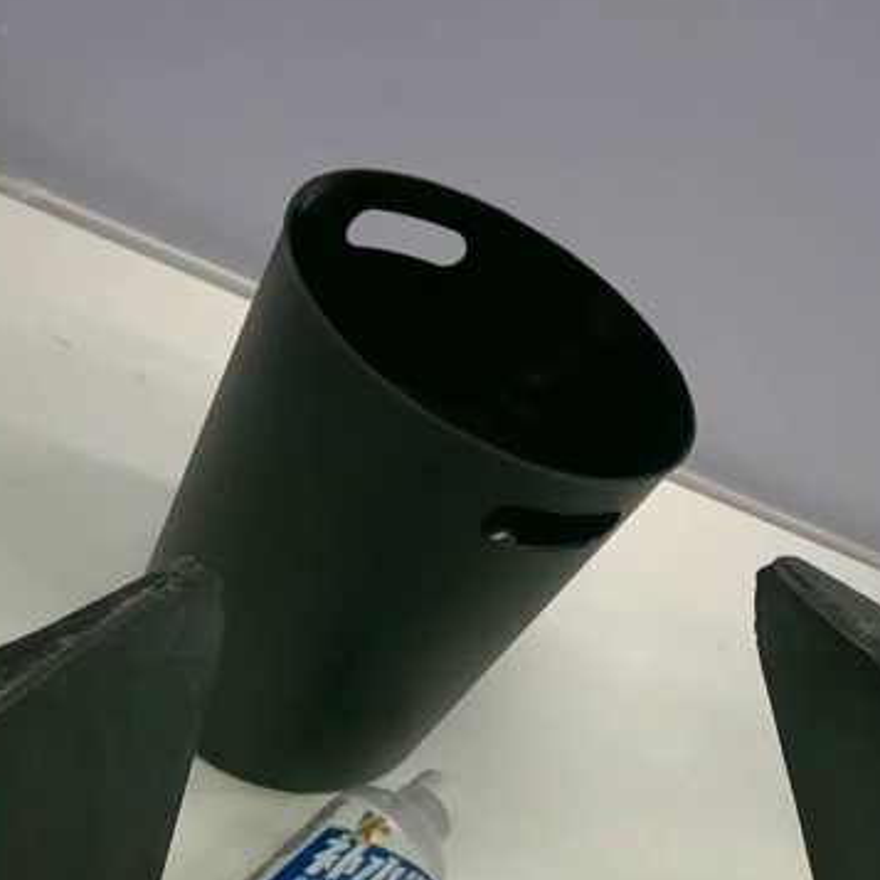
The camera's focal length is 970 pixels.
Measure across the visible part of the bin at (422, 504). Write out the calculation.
Actual span ≈ 29.9 cm
Edge pixels: (308, 792), (528, 227)
Span in pixels = sqrt((528 - 308)^2 + (792 - 227)^2) = 606 px
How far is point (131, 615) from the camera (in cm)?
11.7
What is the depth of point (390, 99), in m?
0.695
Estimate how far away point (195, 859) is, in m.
0.430
